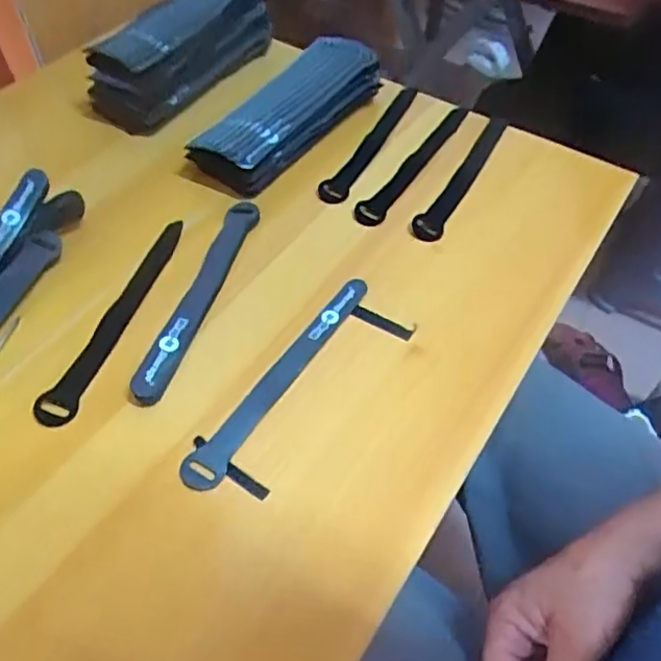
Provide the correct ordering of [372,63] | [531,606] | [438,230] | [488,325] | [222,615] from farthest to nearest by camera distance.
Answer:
[372,63]
[438,230]
[488,325]
[531,606]
[222,615]

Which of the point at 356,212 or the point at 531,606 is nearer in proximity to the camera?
the point at 531,606

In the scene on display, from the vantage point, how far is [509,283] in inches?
19.34

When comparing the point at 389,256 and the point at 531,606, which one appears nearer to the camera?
the point at 531,606

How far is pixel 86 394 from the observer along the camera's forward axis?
16.35 inches

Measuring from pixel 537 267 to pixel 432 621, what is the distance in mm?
286

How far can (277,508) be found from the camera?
1.221ft

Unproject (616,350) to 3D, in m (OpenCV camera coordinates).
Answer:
(0.544, 0.039, 1.166)

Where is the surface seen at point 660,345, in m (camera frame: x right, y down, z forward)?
(0.610, 0.028, 1.134)

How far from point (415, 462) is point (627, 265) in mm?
857

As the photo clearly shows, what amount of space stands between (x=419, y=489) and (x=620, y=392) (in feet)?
2.521

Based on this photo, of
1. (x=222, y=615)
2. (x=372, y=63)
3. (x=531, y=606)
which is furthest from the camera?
(x=372, y=63)

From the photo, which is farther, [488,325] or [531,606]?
[488,325]

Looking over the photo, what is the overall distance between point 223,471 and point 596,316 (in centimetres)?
95.3

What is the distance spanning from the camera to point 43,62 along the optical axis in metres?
0.679

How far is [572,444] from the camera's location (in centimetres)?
56.0

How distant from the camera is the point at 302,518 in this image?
368 mm

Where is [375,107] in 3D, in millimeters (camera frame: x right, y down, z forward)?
(45, -223, 615)

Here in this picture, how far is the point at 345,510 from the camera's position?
1.218 ft

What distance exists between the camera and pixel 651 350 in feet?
3.751

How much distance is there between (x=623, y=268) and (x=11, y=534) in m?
1.045

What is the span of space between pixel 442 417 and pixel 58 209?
334mm

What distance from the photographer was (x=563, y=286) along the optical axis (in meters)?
0.496
